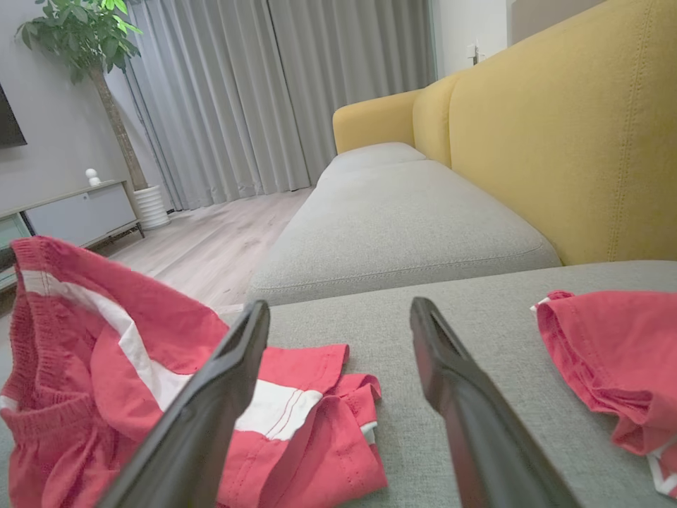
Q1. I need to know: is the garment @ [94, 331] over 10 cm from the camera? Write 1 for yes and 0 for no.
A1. 1

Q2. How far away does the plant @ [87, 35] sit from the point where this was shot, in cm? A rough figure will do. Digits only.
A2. 267

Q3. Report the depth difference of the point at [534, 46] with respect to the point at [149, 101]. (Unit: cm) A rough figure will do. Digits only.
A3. -283

